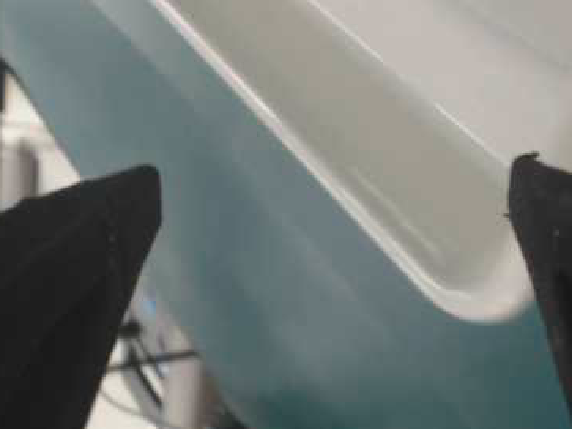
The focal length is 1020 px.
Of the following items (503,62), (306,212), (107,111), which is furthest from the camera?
(107,111)

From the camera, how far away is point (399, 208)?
338 millimetres

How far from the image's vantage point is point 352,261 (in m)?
0.438

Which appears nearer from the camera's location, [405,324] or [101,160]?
[405,324]

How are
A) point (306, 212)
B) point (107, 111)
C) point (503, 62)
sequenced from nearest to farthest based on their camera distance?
point (503, 62) < point (306, 212) < point (107, 111)

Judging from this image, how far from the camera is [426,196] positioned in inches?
13.42

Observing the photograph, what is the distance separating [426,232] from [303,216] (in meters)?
0.141

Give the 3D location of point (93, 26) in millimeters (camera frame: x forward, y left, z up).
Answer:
(646, 122, 119)

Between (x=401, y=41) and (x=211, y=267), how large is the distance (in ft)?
0.746

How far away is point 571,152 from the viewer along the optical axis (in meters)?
0.279

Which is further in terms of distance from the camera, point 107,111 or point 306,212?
point 107,111

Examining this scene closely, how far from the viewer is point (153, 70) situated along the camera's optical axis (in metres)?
0.579

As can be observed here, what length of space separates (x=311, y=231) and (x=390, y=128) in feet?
0.351

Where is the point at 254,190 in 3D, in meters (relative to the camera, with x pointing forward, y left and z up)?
(0.501, 0.015, 0.012)

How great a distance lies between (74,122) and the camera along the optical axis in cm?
71.2

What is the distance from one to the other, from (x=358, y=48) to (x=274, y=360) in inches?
7.46

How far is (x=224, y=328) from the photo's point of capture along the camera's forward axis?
0.563 m

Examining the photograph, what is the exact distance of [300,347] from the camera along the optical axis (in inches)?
19.37

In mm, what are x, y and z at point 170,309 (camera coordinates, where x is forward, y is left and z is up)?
(622, 69, -57)

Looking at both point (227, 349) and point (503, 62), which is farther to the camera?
point (227, 349)

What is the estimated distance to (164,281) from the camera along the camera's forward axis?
0.623 metres

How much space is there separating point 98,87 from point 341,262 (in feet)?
0.917

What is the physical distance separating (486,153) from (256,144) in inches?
6.78
